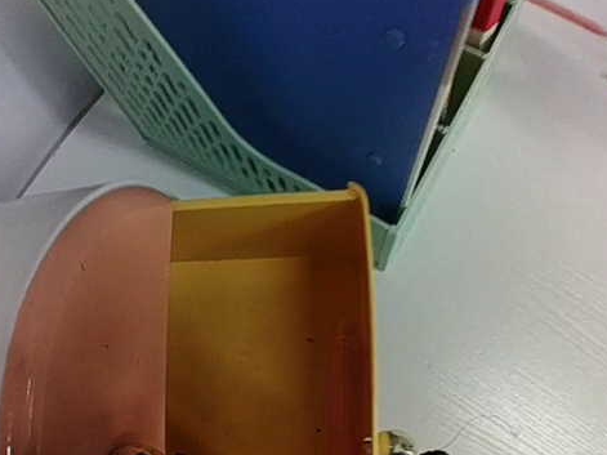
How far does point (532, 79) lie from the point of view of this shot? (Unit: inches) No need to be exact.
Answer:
15 in.
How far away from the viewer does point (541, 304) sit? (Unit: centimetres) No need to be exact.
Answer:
About 31 cm.
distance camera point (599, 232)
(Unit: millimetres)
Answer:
Close to 328 mm.
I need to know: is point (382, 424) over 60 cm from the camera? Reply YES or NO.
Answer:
NO
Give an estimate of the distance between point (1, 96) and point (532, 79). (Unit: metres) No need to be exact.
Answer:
I'd say 0.53 m.
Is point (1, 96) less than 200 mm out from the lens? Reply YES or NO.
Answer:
NO
